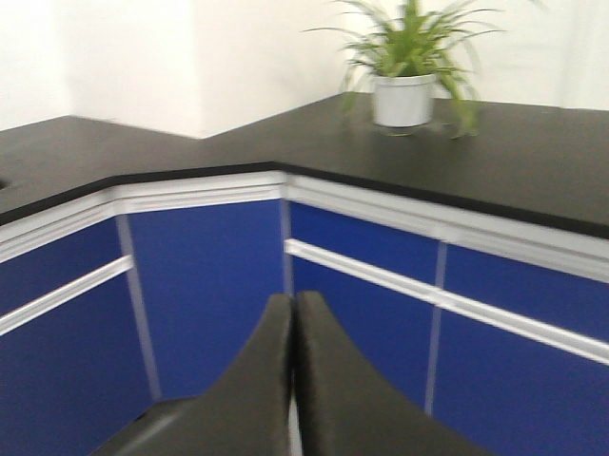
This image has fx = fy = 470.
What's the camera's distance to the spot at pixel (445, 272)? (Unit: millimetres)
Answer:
It's roughly 884 mm from the lens.
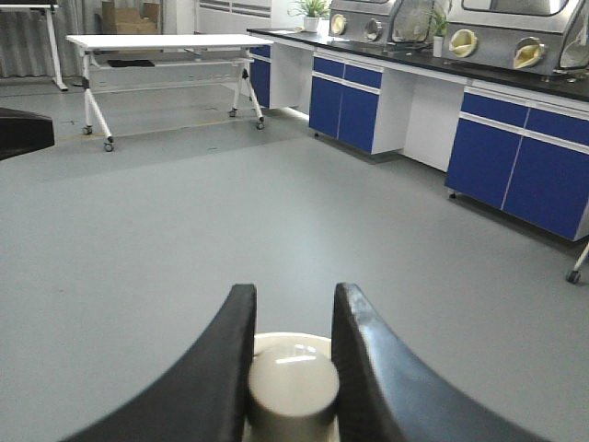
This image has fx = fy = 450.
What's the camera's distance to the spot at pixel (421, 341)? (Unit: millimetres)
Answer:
It's roughly 1625 mm from the lens.
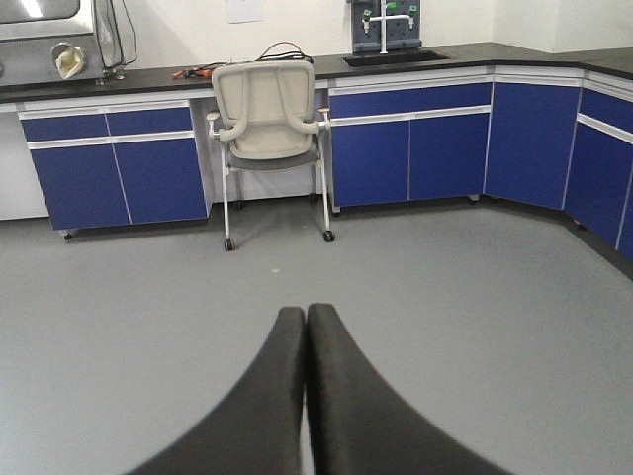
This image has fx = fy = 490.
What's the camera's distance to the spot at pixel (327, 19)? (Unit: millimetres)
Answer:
It's roughly 2778 mm from the lens.
